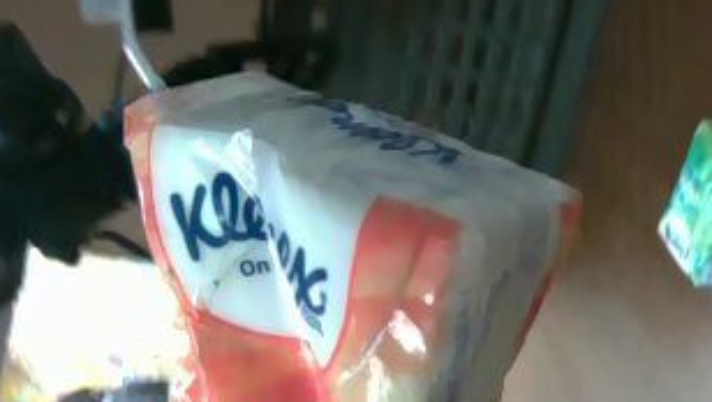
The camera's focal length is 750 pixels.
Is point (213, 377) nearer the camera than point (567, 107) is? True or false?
true
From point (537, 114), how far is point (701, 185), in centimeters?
28.7
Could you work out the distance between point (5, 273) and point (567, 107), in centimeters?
47.3
